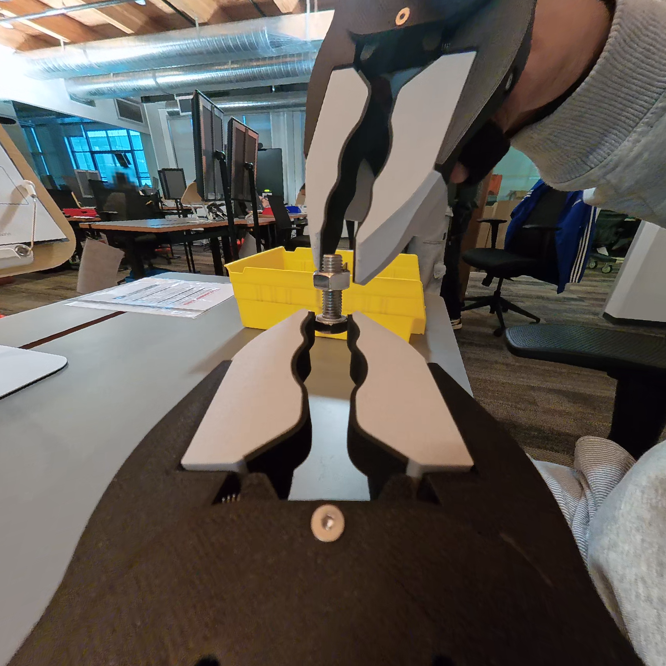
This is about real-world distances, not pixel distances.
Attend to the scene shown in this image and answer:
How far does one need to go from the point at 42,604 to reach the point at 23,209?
36.5 cm

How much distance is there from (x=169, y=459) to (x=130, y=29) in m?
7.102

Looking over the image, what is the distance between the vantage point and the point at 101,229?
2.089 m

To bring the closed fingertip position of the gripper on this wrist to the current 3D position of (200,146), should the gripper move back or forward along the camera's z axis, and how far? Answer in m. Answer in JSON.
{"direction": "forward", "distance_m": 0.796}

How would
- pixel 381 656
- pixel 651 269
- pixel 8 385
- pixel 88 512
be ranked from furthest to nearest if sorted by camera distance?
pixel 651 269 > pixel 8 385 > pixel 88 512 > pixel 381 656

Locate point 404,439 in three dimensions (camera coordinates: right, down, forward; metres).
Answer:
(0.018, 0.026, 0.069)

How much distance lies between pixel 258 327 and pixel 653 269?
119.70 inches

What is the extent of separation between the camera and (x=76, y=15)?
4068mm

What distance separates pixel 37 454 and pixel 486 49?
14.91 inches

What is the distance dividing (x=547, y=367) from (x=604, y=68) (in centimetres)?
204.2

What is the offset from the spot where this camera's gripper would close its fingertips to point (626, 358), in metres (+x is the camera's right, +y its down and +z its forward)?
(0.326, 0.038, 0.165)

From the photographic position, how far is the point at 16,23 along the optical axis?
4.134 m

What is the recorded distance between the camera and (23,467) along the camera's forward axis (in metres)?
0.216

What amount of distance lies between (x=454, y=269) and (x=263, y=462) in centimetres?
204.5

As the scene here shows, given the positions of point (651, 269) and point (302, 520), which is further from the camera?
point (651, 269)

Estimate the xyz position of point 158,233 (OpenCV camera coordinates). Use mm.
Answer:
(-1370, -778, 2187)

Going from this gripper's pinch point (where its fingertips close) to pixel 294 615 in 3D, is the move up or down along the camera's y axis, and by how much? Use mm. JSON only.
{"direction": "down", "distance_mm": 50}

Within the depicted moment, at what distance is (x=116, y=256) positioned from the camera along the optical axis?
7.672 feet

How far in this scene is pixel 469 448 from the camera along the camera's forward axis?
0.067 meters

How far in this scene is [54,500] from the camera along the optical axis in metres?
0.194

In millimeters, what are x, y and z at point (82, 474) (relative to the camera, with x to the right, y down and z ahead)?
(-191, 107, 213)

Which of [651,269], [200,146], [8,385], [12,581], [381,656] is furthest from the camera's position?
[651,269]

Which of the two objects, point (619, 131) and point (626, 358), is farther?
point (626, 358)

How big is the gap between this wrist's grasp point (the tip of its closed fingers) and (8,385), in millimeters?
391

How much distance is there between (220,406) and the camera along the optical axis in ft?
0.256

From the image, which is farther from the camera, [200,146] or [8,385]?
[200,146]

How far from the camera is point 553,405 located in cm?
142.8
